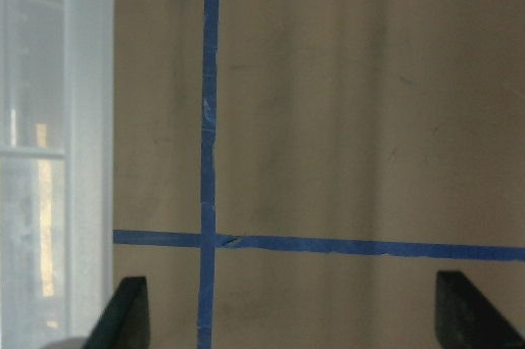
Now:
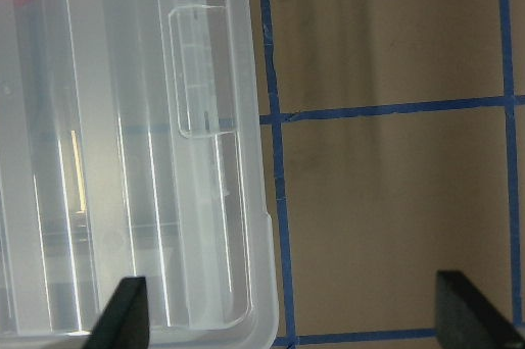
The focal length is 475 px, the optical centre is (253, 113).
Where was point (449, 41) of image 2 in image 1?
[481, 158]
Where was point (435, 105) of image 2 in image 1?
[448, 250]
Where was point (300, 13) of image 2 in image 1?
[261, 90]
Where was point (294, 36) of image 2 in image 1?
[248, 123]
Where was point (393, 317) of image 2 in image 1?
out of view
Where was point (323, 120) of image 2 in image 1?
[278, 253]
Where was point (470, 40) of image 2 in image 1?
[512, 160]
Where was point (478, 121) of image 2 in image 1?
[509, 282]
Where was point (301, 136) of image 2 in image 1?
[244, 271]
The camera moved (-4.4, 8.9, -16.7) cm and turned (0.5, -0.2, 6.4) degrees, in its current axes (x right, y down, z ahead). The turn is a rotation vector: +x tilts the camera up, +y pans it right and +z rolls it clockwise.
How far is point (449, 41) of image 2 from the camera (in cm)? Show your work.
In image 1: (481, 158)
Lens distortion: small
With the camera's turn undone = (481, 158) rotated by (-0.5, 0.2, -6.4) degrees = (487, 136)
Shift in y = 136 - 41 = 95 px
Pixels from centre = 136 - 113 = 23 px
Depth = (focal length * move down - pixels from centre * move ahead) / shift = (475 * 8.9 - 23 * (-16.7)) / 95 = (4227.5 - (-384.1)) / 95 = 4611.6 / 95 = 48.5 cm
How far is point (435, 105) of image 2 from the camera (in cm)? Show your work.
In image 1: (448, 250)
Lens distortion: small
With the camera's turn undone = (448, 250) rotated by (-0.5, 0.2, -6.4) degrees = (465, 232)
Shift in y = 232 - 105 = 127 px
Pixels from centre = 232 - 113 = 119 px
Depth = (focal length * move down - pixels from centre * move ahead) / shift = (475 * 8.9 - 119 * (-16.7)) / 127 = (4227.5 - (-1987.3)) / 127 = 6214.8 / 127 = 48.9 cm
